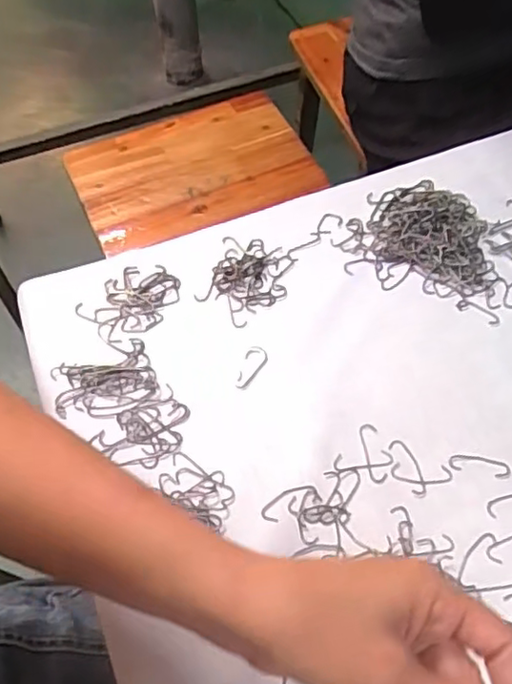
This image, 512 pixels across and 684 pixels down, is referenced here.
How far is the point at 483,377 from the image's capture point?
463 millimetres

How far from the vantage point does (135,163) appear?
83.0 cm

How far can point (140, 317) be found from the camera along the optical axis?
1.617 feet

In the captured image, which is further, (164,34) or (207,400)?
(164,34)

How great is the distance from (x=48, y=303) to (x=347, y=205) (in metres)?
0.268

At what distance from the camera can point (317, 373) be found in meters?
0.466

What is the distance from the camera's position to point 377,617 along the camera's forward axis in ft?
0.759

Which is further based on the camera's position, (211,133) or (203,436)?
(211,133)

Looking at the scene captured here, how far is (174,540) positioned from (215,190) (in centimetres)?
61.4

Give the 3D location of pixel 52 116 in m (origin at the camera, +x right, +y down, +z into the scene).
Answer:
(-0.615, -0.679, 1.909)

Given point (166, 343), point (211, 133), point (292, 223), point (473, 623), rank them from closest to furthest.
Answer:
point (473, 623) → point (166, 343) → point (292, 223) → point (211, 133)

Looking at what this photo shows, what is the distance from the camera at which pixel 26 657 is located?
40.2 centimetres

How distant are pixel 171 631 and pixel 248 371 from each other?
0.189 metres

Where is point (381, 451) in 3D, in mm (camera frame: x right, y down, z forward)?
(88, 77, 434)

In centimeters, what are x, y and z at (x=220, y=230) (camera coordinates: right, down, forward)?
(-3.0, -9.6, 54.0)

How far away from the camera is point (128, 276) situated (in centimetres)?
51.4

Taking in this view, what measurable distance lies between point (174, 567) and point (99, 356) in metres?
0.252

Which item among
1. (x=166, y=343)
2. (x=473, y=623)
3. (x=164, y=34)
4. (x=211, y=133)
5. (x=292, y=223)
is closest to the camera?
(x=473, y=623)

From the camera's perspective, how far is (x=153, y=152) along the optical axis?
83.9 cm

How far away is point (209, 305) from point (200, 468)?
5.48 inches

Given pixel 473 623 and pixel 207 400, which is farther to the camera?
pixel 207 400

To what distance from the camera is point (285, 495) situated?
16.27 inches

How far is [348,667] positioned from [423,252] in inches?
14.53
